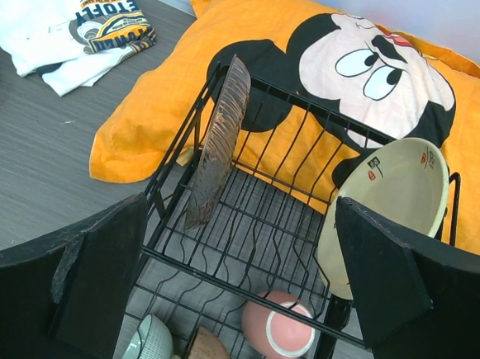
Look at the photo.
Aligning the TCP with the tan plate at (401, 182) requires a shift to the right.
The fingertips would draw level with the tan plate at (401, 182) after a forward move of 90 mm.
